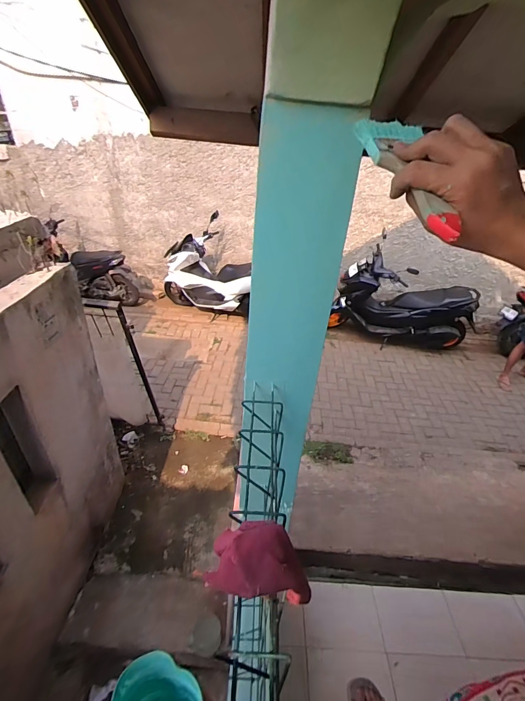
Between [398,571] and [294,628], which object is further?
[398,571]

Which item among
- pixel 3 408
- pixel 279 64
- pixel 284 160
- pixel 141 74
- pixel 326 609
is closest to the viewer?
pixel 279 64

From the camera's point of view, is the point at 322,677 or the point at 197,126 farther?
the point at 322,677

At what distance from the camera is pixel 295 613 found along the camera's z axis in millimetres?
2024

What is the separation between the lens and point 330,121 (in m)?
0.624

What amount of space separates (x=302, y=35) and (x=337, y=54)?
0.061m

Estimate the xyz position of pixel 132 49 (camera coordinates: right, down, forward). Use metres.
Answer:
(-0.418, -0.966, 1.120)

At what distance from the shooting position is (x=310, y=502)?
257.9cm

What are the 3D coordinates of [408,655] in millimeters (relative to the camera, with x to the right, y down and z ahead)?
(793, 1655, 1895)

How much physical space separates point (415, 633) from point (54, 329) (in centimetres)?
258.6

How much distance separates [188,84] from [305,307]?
100.9cm

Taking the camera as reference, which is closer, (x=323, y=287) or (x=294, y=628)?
(x=323, y=287)

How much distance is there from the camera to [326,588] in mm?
2090

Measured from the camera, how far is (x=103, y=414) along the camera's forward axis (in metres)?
2.450

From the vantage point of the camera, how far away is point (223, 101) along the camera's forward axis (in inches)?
51.82

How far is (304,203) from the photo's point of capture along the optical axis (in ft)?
2.349

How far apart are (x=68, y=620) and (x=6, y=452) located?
1.195 metres

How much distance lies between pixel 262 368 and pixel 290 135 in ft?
1.789

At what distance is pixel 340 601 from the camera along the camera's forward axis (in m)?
2.074

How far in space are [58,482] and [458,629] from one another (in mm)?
2331

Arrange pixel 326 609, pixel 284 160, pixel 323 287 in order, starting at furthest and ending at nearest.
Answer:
1. pixel 326 609
2. pixel 323 287
3. pixel 284 160

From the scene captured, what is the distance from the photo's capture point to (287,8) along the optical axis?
0.494 m

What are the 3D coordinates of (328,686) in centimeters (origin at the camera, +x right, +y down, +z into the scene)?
(35.0, 177.7, 184.8)
